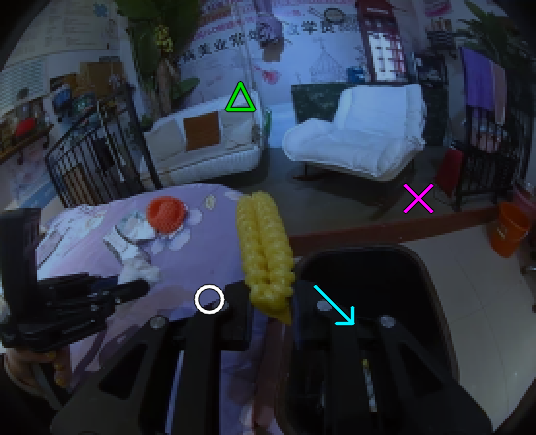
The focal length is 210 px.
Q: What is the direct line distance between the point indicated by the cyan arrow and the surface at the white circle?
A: 0.200 metres
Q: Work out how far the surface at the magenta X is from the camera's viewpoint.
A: 1.092 metres
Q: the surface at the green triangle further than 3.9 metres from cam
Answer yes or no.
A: No
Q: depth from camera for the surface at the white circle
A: 0.226 metres
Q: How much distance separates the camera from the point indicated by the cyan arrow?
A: 0.066 metres
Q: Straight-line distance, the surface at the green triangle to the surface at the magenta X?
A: 1.646 metres
